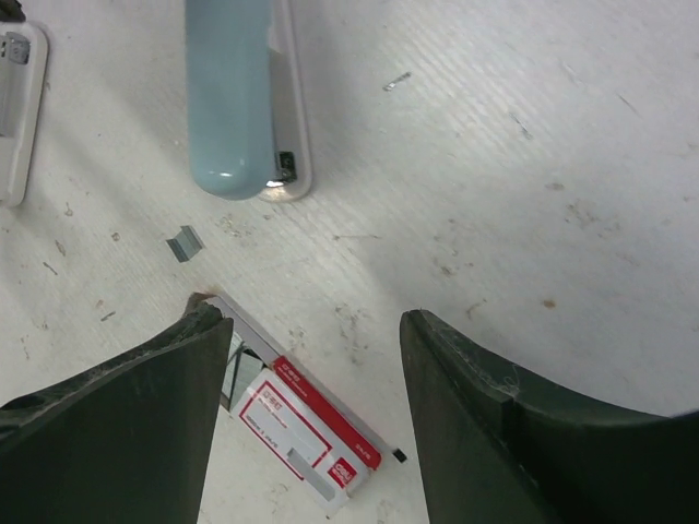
Prompt: Depth to pixel x=261, y=188, please.
Response: Looking through the camera, pixel x=261, y=188 is about 175 mm away.

Prompt: Estimate the distance between the camera and pixel x=259, y=96.
Response: The depth of pixel x=259, y=96 is 171 mm.

Prompt: Which of pixel x=422, y=360 and pixel x=257, y=368 is at the greater distance from the camera?
Response: When pixel x=422, y=360 and pixel x=257, y=368 are compared by camera distance, the farther is pixel x=257, y=368.

